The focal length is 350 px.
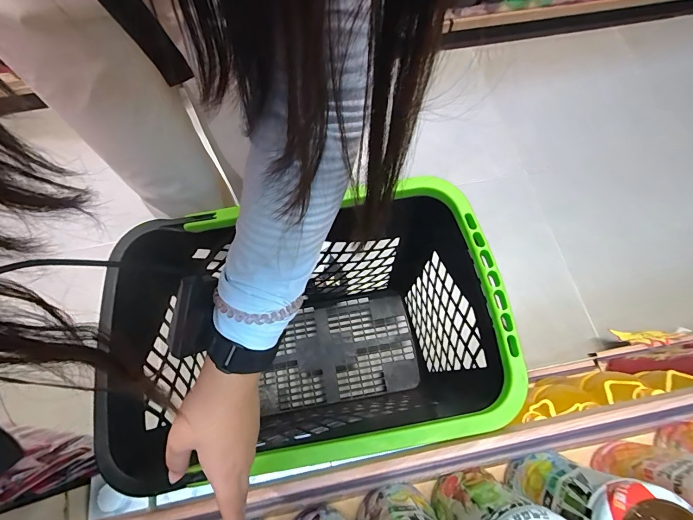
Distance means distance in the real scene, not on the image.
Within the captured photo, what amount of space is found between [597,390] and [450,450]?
1.100ft

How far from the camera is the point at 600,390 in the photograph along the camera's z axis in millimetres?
595

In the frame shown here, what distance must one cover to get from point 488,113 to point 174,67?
1406 mm

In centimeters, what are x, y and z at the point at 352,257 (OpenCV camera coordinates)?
(1.2, -0.4, 76.3)

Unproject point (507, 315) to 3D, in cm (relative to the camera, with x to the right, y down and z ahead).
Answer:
(22.7, 7.8, 50.0)

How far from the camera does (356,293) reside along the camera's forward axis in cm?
97.3

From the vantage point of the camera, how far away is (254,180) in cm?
24.9

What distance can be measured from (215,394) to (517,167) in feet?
4.525

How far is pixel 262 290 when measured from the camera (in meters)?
0.265

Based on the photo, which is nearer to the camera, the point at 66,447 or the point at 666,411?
the point at 666,411

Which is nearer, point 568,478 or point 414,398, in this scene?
point 568,478

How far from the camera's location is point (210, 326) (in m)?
0.285

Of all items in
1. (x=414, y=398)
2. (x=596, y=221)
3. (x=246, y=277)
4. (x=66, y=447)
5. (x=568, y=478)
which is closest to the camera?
(x=246, y=277)

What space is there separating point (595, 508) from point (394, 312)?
2.295 ft

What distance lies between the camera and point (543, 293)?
1147 millimetres

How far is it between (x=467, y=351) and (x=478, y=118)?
1.228 metres

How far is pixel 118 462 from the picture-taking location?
1.471 feet

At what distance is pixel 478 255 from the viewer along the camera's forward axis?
1.773 ft

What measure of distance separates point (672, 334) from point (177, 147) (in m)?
1.181

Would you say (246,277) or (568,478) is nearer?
(246,277)

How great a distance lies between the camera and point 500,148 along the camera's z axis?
4.729 feet

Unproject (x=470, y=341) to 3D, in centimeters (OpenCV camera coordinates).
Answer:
(21.0, 13.8, 59.9)

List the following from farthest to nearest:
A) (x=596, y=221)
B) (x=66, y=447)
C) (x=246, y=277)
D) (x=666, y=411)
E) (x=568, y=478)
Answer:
(x=596, y=221) → (x=66, y=447) → (x=666, y=411) → (x=568, y=478) → (x=246, y=277)
